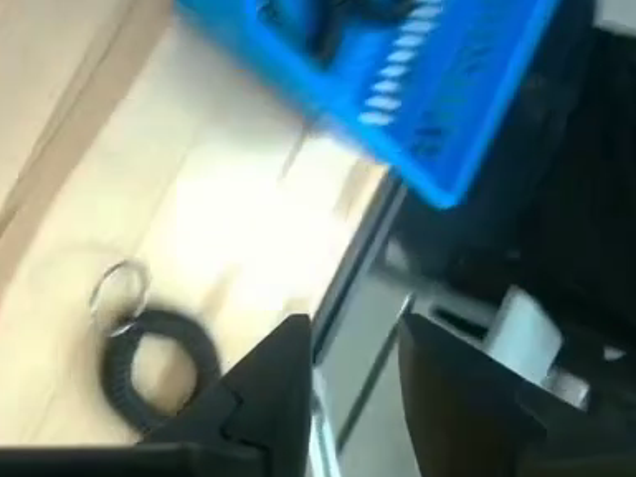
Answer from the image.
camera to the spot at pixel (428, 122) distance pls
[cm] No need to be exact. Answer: ~21 centimetres
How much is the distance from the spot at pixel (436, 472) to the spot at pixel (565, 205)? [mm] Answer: ~681 millimetres
